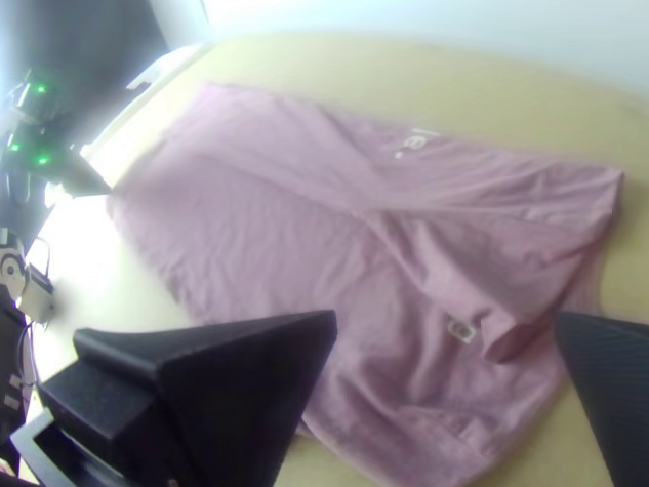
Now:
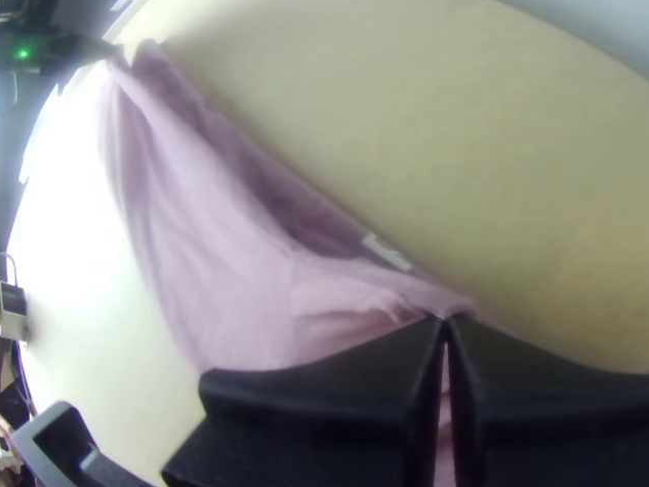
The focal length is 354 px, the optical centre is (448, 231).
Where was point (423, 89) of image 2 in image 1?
[426, 83]
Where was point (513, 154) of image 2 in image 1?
[477, 98]
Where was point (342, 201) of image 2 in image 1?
[396, 123]
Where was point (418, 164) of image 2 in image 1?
[432, 107]
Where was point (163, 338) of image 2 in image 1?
[263, 215]
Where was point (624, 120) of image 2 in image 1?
[529, 81]
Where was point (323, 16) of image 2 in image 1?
[356, 63]
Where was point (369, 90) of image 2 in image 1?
[397, 87]
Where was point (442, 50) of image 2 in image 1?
[431, 69]
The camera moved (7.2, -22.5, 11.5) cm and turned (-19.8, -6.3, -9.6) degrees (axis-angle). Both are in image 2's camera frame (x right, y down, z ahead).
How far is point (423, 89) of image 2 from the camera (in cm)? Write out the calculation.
In image 1: (426, 83)
Lens distortion: too large to triangulate
Depth ≈ 21.4 cm
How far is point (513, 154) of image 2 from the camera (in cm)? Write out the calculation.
In image 1: (477, 98)
Lens distortion: too large to triangulate
Depth ≈ 19.7 cm
